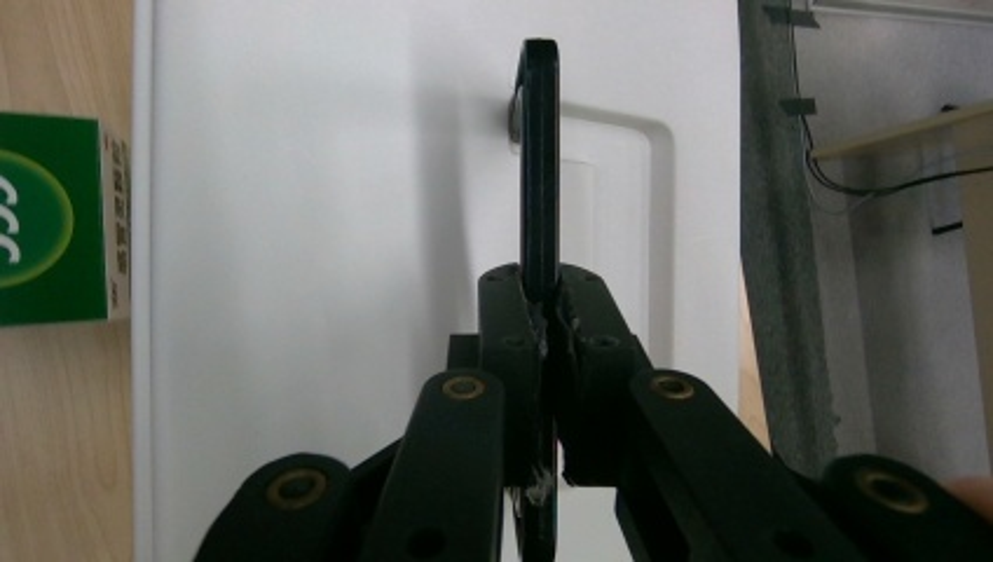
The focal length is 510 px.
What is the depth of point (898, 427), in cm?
155.0
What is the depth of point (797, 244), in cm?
139.6
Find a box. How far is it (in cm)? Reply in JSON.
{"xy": [64, 158], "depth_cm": 20.5}
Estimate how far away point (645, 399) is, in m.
0.070
